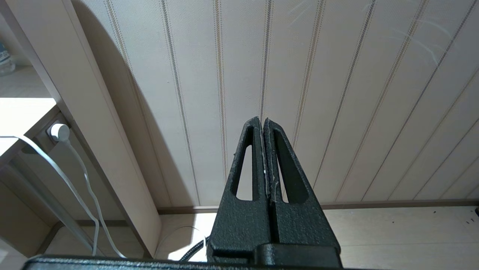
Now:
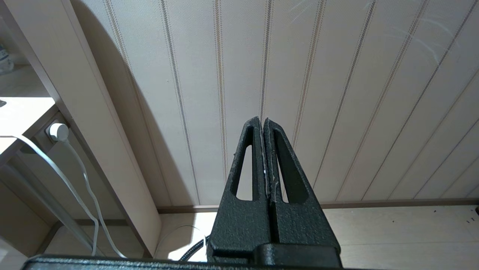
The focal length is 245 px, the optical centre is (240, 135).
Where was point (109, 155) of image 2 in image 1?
[109, 155]
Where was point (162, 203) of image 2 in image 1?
[162, 204]
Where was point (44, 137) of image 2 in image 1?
[45, 138]
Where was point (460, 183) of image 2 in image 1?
[460, 184]
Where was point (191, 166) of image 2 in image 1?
[191, 166]
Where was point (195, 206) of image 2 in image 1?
[195, 207]
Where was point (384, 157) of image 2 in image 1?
[384, 158]
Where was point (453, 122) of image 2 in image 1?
[453, 123]
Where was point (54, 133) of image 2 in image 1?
[55, 134]
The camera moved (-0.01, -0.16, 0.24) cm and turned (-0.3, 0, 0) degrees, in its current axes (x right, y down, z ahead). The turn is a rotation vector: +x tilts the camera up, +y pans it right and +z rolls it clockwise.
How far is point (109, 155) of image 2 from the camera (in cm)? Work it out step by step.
In image 1: (109, 155)
Lens distortion: small
Without the rotation = (109, 155) rotated by (0.3, 0, 0) degrees = (109, 154)
Parallax in y = 154 - 155 = -1 px, too small to triangulate
Depth by eye ≈ 65.2 cm
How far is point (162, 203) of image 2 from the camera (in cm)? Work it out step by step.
In image 1: (162, 204)
Lens distortion: small
Without the rotation = (162, 204) rotated by (0.3, 0, 0) degrees = (162, 203)
Parallax in x = 162 - 162 = 0 px, too small to triangulate
Depth by eye ≈ 111.7 cm
